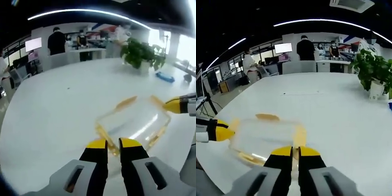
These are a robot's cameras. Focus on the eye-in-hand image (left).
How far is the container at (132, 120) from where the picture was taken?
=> 26.7 centimeters.
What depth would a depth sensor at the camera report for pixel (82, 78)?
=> 57.5 centimeters.
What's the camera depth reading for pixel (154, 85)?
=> 46.8 centimeters.
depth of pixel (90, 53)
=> 321.3 centimeters.
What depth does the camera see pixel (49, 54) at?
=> 172.0 centimeters.
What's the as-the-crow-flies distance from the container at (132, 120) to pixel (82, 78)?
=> 43.1 centimeters.
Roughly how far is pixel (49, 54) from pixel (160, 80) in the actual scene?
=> 229.9 centimeters.
